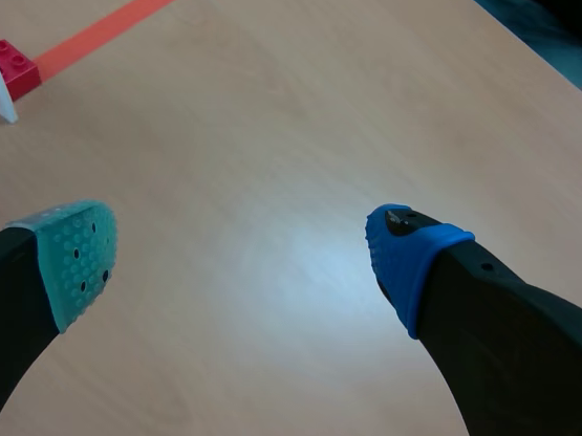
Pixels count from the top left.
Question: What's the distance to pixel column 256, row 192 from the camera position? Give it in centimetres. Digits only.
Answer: 31.2

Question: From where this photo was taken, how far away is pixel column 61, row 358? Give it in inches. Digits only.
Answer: 9.5

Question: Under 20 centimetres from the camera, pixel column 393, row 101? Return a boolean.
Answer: False

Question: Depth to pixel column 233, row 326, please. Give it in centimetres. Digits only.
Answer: 27.7

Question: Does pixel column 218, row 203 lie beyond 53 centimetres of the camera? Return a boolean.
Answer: False

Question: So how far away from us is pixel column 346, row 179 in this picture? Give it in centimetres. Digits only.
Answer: 33.9

